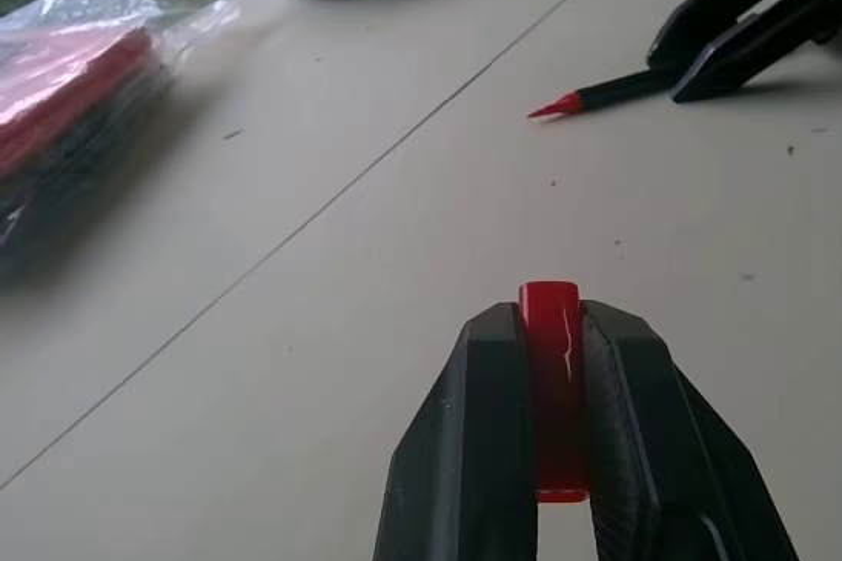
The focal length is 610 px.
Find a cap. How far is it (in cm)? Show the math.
Pixel: (550, 351)
Edge pixels: (549, 281), (557, 502)
Apparent size = √((557 − 549)² + (502 − 281)²) = 221 px
Actual size ≈ 3.3 cm
Distance from the camera = focal length × actual size / apparent size = 610 × 3.3 / 221 = 9.1 cm
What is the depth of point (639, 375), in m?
0.072
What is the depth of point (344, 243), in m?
0.277
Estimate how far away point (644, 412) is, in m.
0.067
